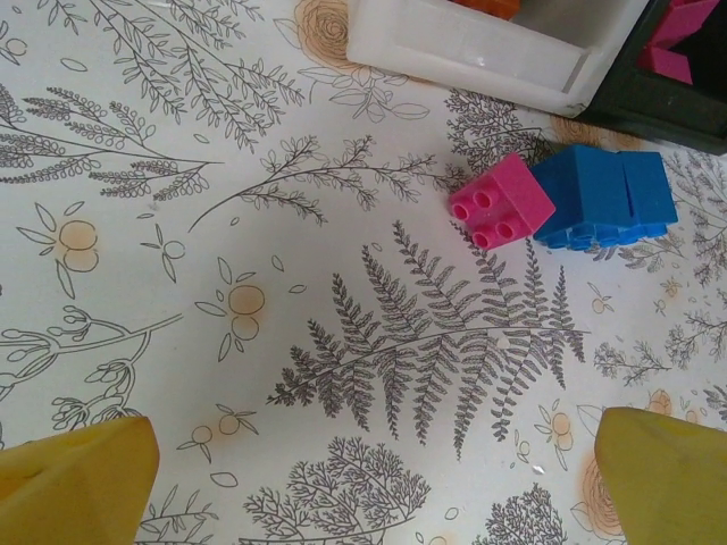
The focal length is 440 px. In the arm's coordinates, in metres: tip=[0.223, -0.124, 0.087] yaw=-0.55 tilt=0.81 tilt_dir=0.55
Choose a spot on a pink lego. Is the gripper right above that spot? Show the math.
Pink lego: pixel (503, 204)
Spot straight below the gripper: (288, 416)
Gap right in the image ≈ 0.080 m
Gap up in the image ≈ 0.083 m
Image right, in the arm's axes = (cos(yaw), sin(yaw)) = (cos(-0.55), sin(-0.55)) = (0.853, -0.523)
Image up, in the arm's axes = (-sin(yaw), cos(yaw)) = (0.523, 0.853)
Move = gap right · image right + gap up · image up = 0.080 · (0.853, -0.523) + 0.083 · (0.523, 0.853) = (0.112, 0.029) m
Target = tip + move = (0.223, -0.124) + (0.112, 0.029) = (0.335, -0.095) m
Length of the move = √(0.112² + 0.029²) = 0.116 m
Lined up (within 0.02 m)? 0.116 ≥ 0.02, so no
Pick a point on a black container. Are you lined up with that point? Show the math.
Black container: pixel (648, 105)
Spot straight below the gripper: (288, 416)
Gap right in the image ≈ 0.166 m
Gap up in the image ≈ 0.144 m
Image right, in the arm's axes = (cos(yaw), sin(yaw)) = (cos(-0.55), sin(-0.55)) = (0.853, -0.523)
Image up, in the arm's axes = (-sin(yaw), cos(yaw)) = (0.523, 0.853)
Move = gap right · image right + gap up · image up = 0.166 · (0.853, -0.523) + 0.144 · (0.523, 0.853) = (0.217, 0.036) m
Target = tip + move = (0.223, -0.124) + (0.217, 0.036) = (0.440, -0.088) m
Length of the move = √(0.217² + 0.036²) = 0.220 m
Lined up (within 0.02 m)? 0.220 ≥ 0.02, so no
